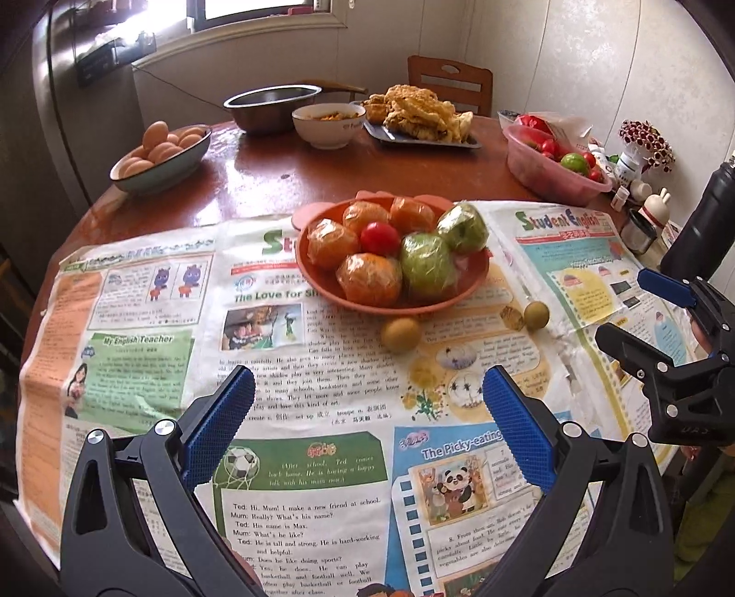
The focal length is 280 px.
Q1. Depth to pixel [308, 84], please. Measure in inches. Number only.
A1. 37.5

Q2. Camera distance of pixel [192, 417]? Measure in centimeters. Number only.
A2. 7.1

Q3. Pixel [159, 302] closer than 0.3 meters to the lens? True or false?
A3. True

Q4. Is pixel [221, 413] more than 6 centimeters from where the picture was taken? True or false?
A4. True

